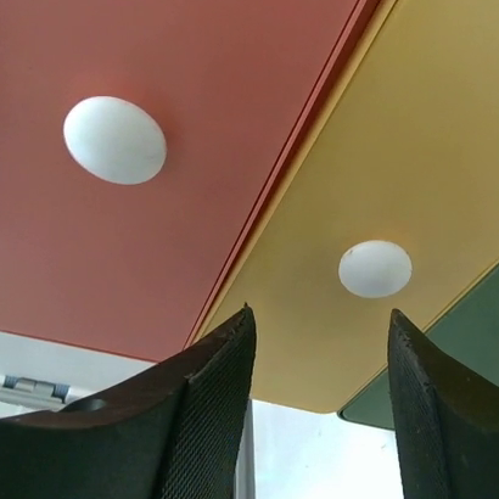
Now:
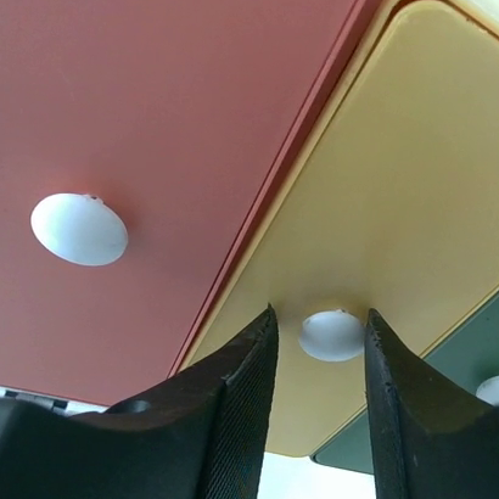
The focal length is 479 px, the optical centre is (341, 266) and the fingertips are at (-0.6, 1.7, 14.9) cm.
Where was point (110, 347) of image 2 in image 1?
[140, 285]
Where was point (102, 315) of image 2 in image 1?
[134, 246]
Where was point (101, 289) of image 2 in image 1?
[135, 214]
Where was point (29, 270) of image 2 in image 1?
[59, 193]
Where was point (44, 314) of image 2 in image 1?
[72, 246]
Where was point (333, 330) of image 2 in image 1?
[377, 261]
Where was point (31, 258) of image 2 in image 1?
[60, 177]
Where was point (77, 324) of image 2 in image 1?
[106, 257]
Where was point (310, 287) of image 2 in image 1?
[350, 219]
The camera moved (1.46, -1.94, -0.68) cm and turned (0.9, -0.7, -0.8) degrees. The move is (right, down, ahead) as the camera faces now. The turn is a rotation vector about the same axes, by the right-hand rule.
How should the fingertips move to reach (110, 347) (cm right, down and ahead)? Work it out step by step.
In image 1: (140, 285)
Lens distortion: small
Without the rotation = (140, 285) rotated by (-0.9, 0.7, 0.8) degrees = (146, 290)
Disparity in y = 290 - 347 = -57 px
Pixels from centre = 290 - 266 = 24 px
Depth = (focal length * move down - pixels from centre * move ahead) / disparity = (479 * (-1.94) - 24 * (-0.68)) / (-57) = (-929.26 - (-16.32)) / (-57) = -912.94 / (-57) = 16.0 cm
Right of the camera = (x - centre x) * depth / focal length = (110 - 341) * 16.0 / 479 = -7.7 cm
Down from the camera = (y - centre y) * depth / focal length = (347 - 266) * 16.0 / 479 = 2.7 cm
From the fingertips = (right, down, depth) - fingertips = (-7.7, 2.7, 16.0) - (-0.6, 1.7, 14.9) = (-7.1, 1.0, 1.1) cm
Is that point where the fingertips would close? no
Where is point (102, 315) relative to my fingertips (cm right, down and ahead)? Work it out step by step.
In image 1: (134, 246)
Lens distortion: small
Without the rotation = (134, 246) rotated by (-0.9, 0.7, 0.8) degrees = (141, 251)
Disparity in y = 251 - 315 = -64 px
Pixels from centre = 251 - 266 = -15 px
Depth = (focal length * move down - pixels from centre * move ahead) / disparity = (479 * (-1.94) - (-15) * (-0.68)) / (-64) = (-929.26 - 10.2) / (-64) = -939.46 / (-64) = 14.7 cm
Right of the camera = (x - centre x) * depth / focal length = (102 - 341) * 14.7 / 479 = -7.3 cm
Down from the camera = (y - centre y) * depth / focal length = (315 - 266) * 14.7 / 479 = 1.5 cm
From the fingertips = (right, down, depth) - fingertips = (-7.3, 1.5, 14.7) - (-0.6, 1.7, 14.9) = (-6.7, -0.2, -0.2) cm
Is that point where the fingertips would close? no
